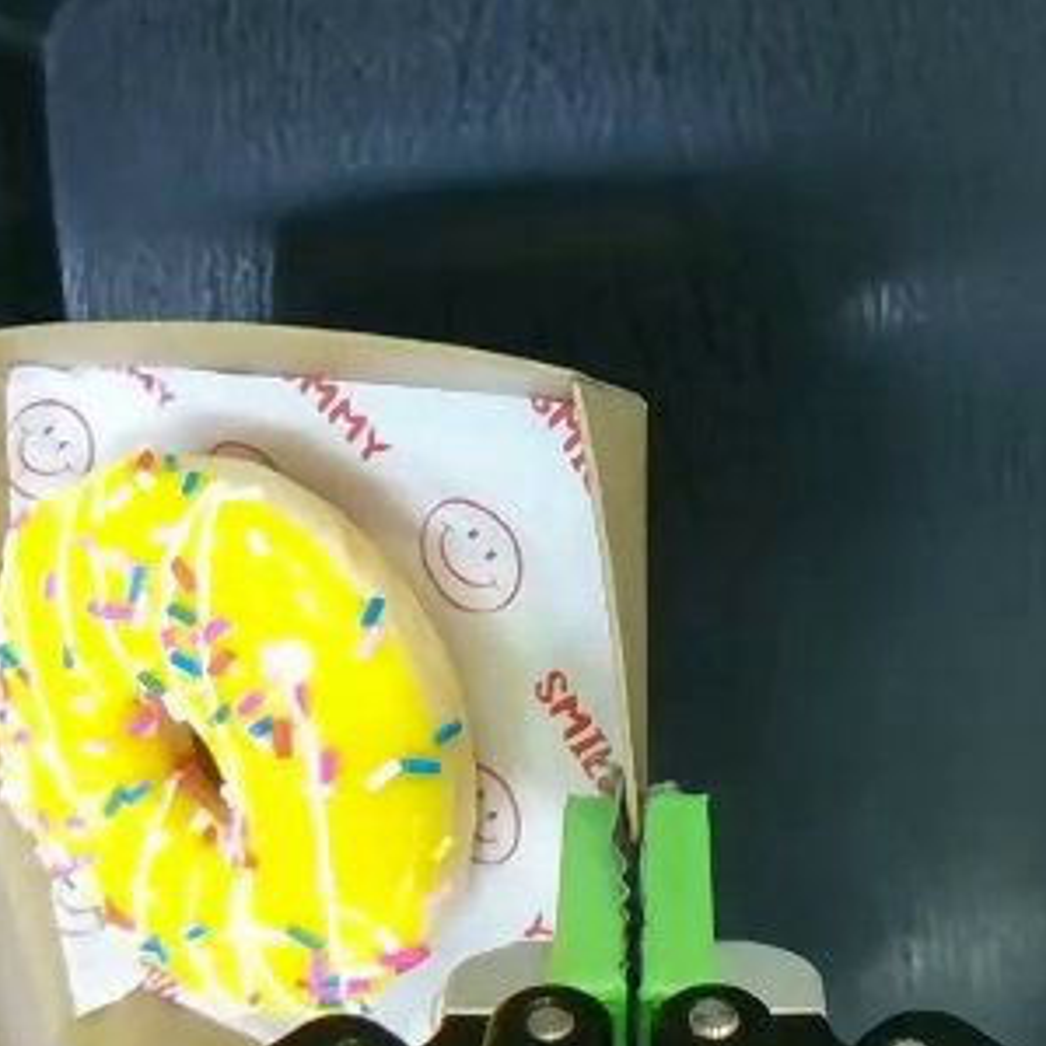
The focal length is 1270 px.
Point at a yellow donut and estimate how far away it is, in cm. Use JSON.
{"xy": [225, 701], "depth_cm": 16.2}
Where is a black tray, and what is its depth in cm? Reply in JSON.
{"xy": [876, 152], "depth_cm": 25.1}
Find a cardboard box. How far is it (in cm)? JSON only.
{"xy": [155, 1044], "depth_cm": 19.6}
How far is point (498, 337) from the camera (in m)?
0.270
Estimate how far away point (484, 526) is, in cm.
15.9
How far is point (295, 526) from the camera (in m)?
0.156
